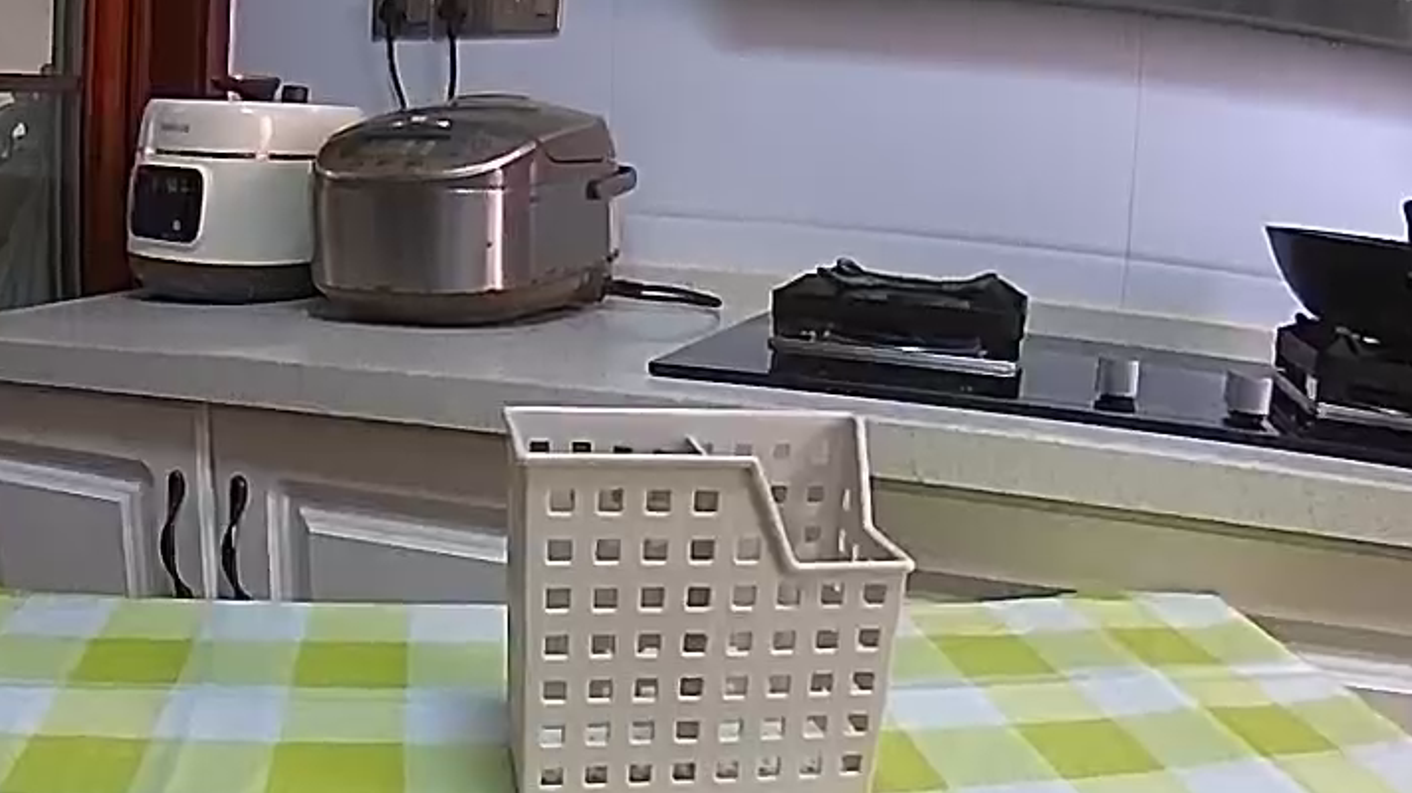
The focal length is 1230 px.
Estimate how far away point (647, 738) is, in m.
0.451
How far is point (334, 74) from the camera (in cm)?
150.8
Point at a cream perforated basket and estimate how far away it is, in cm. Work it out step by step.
Pixel: (708, 581)
Opposite edges: (510, 616), (901, 616)
Span in pixels = 901 - 510 = 391 px
True span ≈ 14.6 cm
Distance from the camera = focal length * true span / span in pixels = 1230 * 14.6 / 391 = 45.9 cm
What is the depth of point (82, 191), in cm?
150.6
